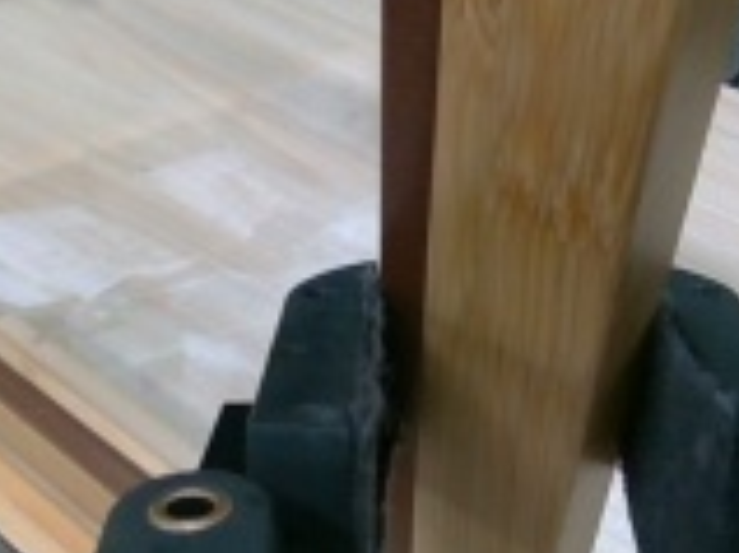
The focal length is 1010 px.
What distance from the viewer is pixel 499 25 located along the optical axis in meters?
0.07

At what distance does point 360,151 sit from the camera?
36.6 centimetres

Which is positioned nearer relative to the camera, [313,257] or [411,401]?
[411,401]

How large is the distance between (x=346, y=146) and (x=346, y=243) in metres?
0.05

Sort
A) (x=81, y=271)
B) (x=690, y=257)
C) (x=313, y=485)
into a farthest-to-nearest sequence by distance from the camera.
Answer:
(x=81, y=271), (x=690, y=257), (x=313, y=485)

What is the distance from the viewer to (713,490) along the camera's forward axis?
7.6cm

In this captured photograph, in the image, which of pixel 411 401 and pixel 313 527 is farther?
pixel 411 401

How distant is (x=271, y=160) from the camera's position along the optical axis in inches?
14.57

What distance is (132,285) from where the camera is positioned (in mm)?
343

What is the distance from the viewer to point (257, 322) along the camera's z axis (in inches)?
12.84

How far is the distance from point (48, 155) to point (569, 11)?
345mm

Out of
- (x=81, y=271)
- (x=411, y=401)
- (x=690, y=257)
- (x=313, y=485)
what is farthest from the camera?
(x=81, y=271)

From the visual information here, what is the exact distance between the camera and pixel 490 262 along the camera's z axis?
83mm

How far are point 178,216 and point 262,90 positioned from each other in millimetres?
65

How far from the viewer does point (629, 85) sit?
0.07 metres

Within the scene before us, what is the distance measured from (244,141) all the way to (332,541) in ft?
1.03

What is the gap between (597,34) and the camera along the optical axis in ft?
0.22

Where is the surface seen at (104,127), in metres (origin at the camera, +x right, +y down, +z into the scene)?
(-0.100, -0.056, 0.387)

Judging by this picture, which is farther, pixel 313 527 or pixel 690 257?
pixel 690 257

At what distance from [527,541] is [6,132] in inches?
13.31

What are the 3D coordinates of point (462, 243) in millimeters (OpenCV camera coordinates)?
(8, -3, 83)

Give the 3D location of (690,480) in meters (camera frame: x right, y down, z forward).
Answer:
(0.026, 0.017, 0.081)
